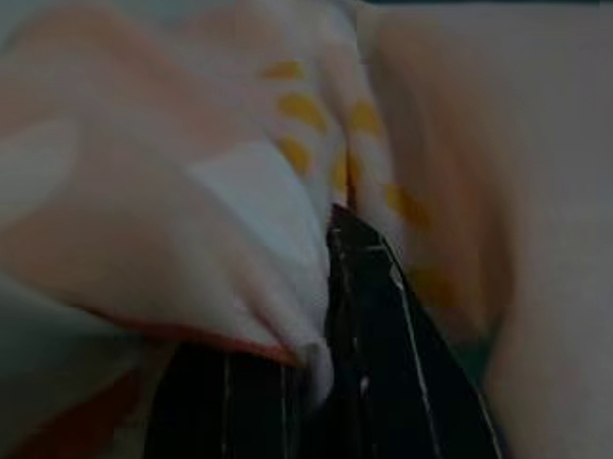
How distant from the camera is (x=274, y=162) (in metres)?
0.086

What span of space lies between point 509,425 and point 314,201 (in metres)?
0.030

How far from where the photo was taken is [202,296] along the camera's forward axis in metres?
0.068

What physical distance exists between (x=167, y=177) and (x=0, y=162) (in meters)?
0.016

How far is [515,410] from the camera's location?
3.23 inches

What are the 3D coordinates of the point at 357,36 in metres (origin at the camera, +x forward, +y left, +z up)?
(0.130, -0.009, 0.033)

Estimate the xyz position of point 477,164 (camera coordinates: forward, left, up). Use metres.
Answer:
(0.106, -0.023, 0.009)

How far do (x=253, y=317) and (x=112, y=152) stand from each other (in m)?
0.021

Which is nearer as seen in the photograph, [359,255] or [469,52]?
[359,255]

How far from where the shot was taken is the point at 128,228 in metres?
0.068

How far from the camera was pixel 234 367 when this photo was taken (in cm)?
7.0

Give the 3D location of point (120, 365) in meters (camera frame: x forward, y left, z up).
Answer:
(0.076, 0.018, -0.013)

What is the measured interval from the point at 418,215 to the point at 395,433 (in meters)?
0.045

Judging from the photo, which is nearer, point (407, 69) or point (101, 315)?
point (101, 315)

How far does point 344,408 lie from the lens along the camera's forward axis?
73mm

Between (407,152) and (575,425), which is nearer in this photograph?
(575,425)

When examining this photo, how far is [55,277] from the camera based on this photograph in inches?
2.65

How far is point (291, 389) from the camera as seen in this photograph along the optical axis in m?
0.071

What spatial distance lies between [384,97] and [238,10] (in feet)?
0.097

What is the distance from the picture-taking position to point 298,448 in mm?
72

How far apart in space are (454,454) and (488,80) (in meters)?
0.064
